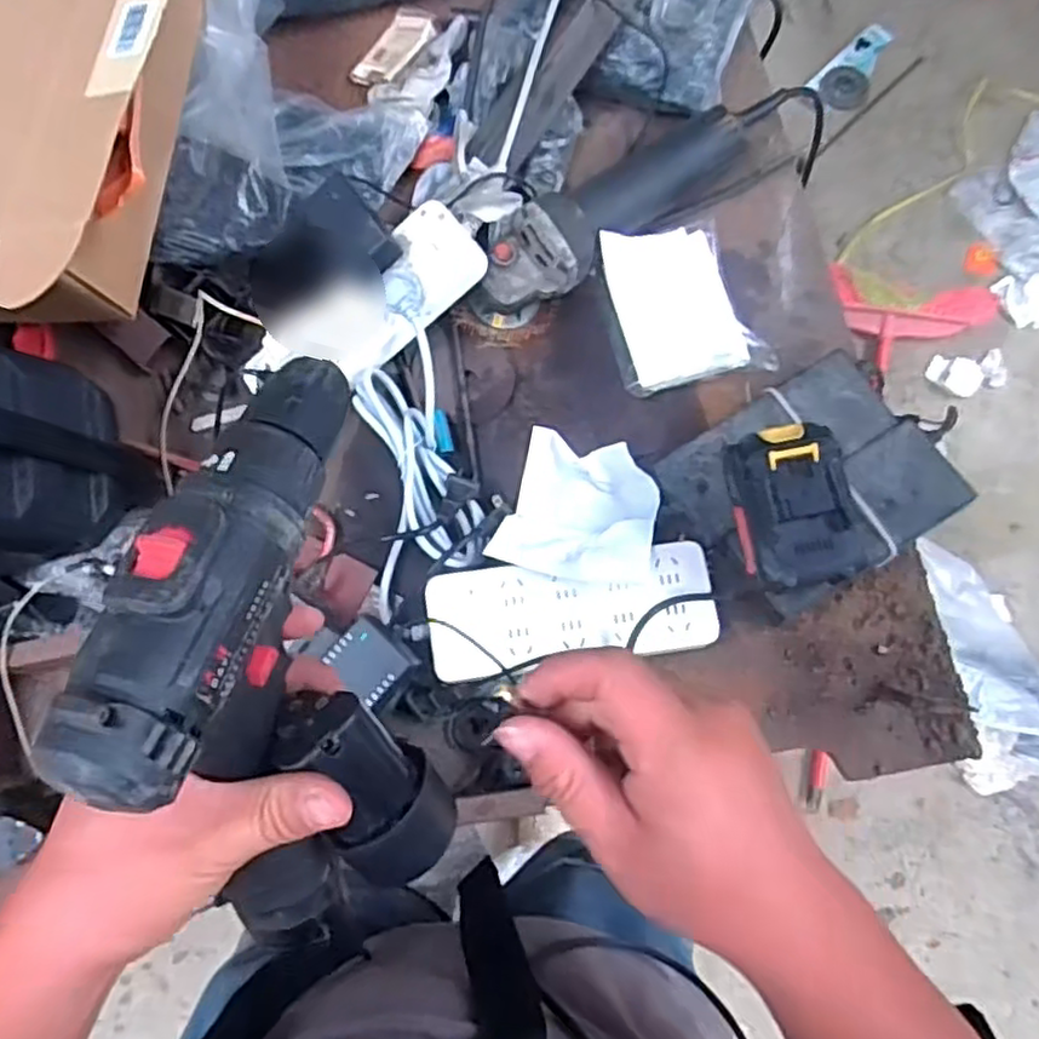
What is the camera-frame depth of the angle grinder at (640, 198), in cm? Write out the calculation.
Opposite edges: (467, 299), (785, 96)
Real span parallel to the image plane ~ 33.0 cm
Span in the image = sqrt((785 - 467)**2 + (299 - 96)**2) = 377 px
Focal length ~ 800 px
Depth = focal length * real span / span in the image = 800 * 33.0 / 377 = 70.0 cm
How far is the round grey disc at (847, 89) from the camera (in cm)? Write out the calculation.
Opposite edges: (818, 89), (869, 89)
Real span parallel to the image plane ~ 9.3 cm
Span in the image = 869 - 818 = 51 px
Depth = focal length * real span / span in the image = 800 * 9.3 / 51 = 145.9 cm
